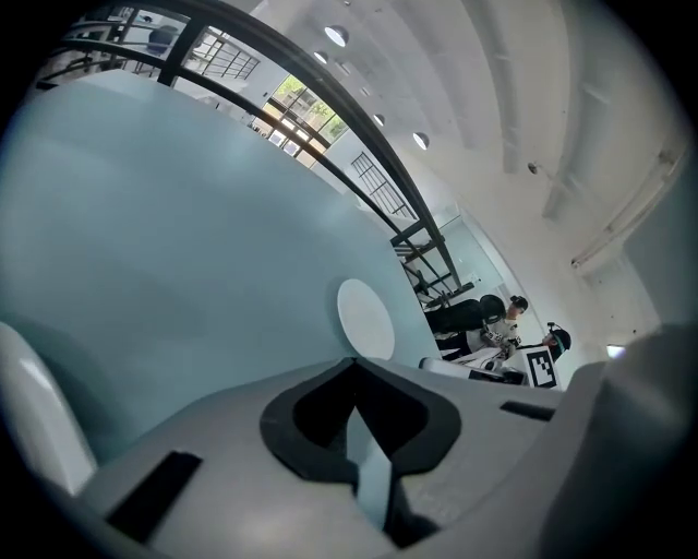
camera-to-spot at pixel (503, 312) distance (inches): 37.9
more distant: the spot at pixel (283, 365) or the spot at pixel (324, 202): spot at pixel (324, 202)
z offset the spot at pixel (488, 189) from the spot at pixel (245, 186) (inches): 125.5
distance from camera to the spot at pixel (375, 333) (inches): 11.6
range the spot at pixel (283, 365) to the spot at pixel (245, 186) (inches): 10.8
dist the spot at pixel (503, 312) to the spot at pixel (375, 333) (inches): 50.8
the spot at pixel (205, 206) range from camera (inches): 6.1
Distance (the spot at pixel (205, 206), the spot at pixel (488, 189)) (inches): 220.2
